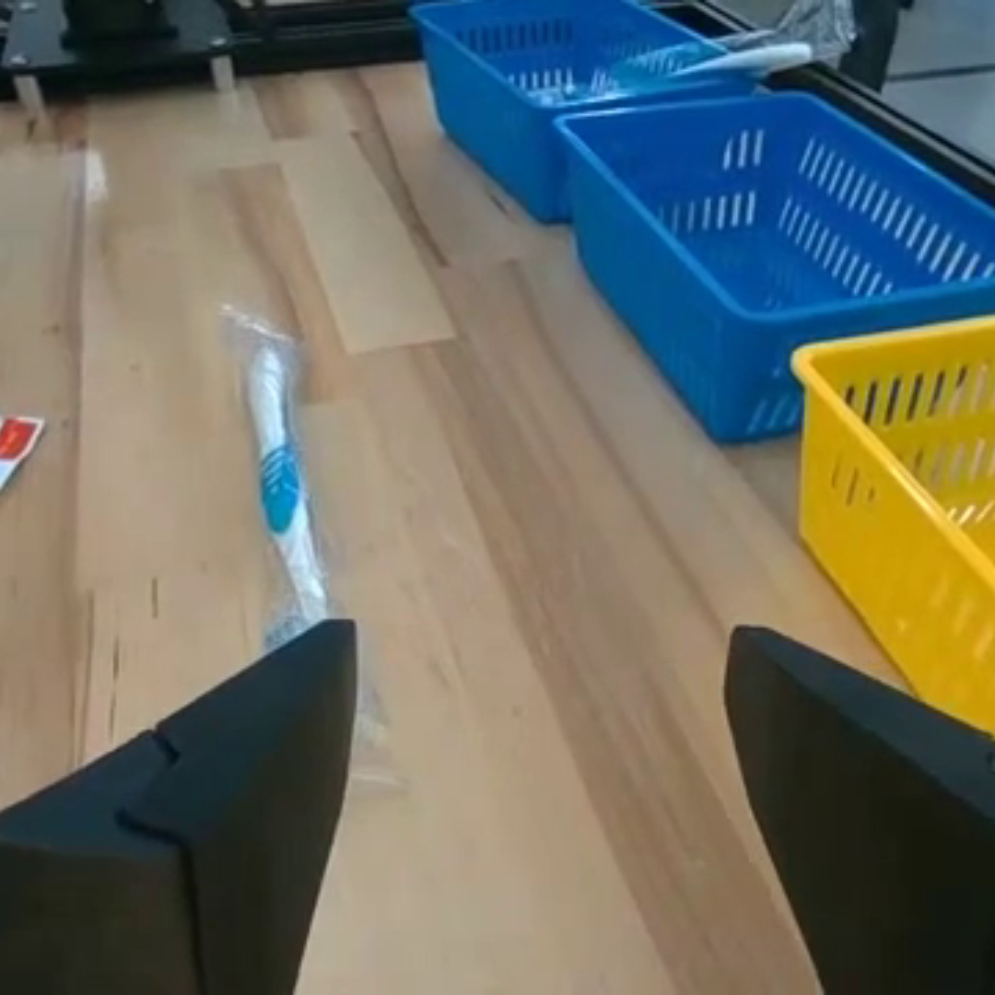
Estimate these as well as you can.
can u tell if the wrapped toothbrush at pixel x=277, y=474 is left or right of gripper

left

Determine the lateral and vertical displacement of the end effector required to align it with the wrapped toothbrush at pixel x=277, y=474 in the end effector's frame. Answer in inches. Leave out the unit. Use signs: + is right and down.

-2.7, 1.1

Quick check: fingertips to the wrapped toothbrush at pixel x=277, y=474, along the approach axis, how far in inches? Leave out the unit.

5.9

